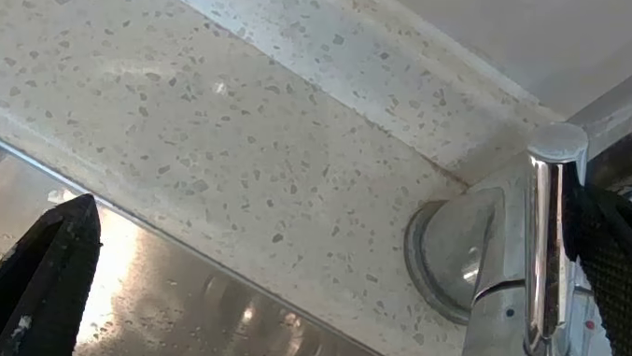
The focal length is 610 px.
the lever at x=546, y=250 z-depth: 13.0 cm
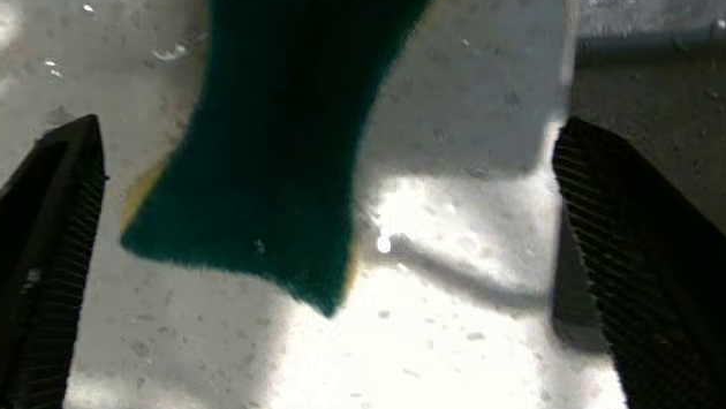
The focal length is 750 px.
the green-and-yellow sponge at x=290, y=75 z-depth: 15.9 cm
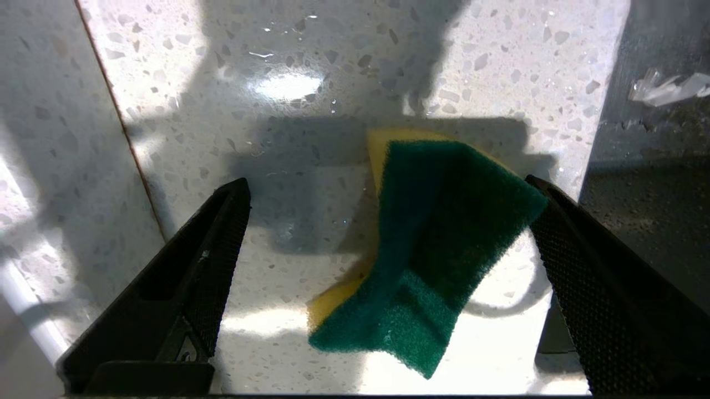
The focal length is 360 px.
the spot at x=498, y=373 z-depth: 17.7 cm
